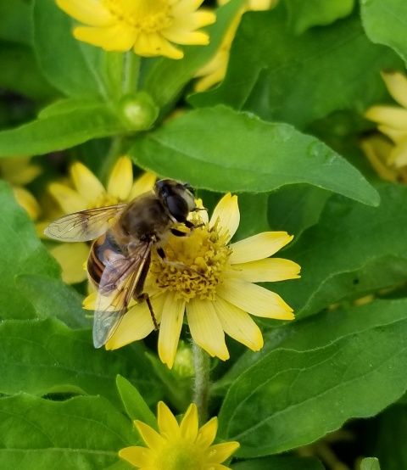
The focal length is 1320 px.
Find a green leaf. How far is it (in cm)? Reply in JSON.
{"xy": [245, 155], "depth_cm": 14.9}
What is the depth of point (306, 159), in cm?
14.4
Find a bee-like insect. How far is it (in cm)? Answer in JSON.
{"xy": [125, 246], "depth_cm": 13.3}
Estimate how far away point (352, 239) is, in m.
0.151
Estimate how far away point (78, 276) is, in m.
0.158
